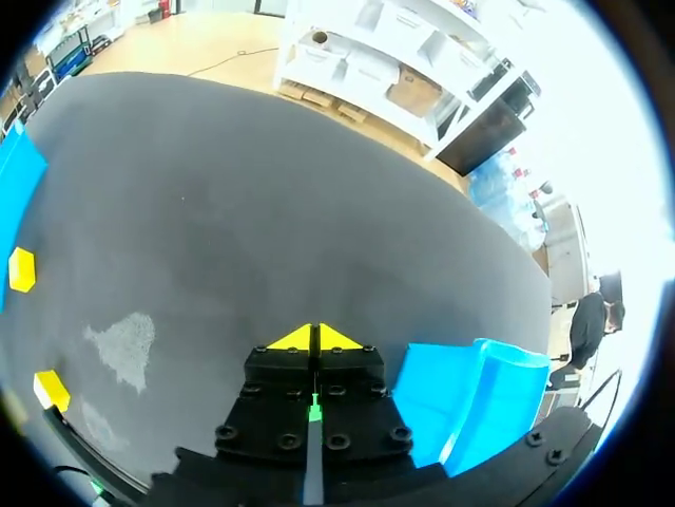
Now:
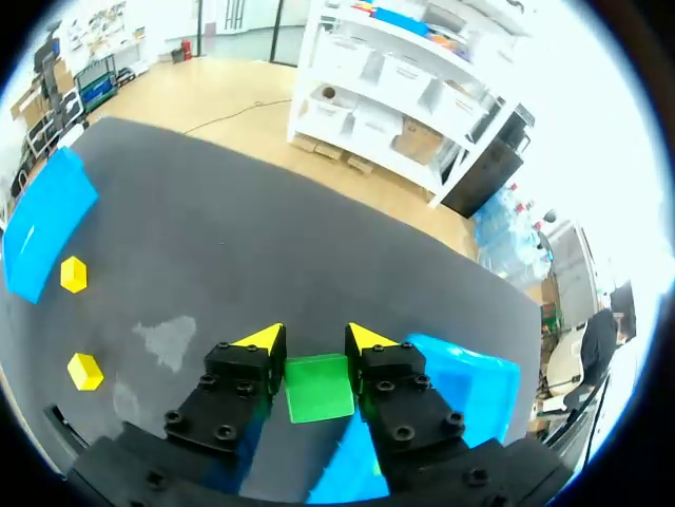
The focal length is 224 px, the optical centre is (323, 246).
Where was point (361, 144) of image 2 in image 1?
[353, 91]
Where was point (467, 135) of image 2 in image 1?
[469, 92]
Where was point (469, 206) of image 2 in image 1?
[465, 164]
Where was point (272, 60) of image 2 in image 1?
[257, 11]
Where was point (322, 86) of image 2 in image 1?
[312, 31]
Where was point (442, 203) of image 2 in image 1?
[437, 158]
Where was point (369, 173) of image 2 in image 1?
[361, 122]
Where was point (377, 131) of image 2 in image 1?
[371, 79]
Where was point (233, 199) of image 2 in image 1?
[198, 137]
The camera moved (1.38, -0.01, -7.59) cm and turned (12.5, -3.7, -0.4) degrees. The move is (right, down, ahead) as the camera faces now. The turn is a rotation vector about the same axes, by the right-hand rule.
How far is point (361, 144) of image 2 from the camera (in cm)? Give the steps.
Match in image 1: (353, 91)
Lens distortion: too large to triangulate
Estimated depth ~ 127.1 cm
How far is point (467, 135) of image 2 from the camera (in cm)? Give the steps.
Match in image 1: (469, 92)
Lens distortion: too large to triangulate
Estimated depth ~ 97.0 cm
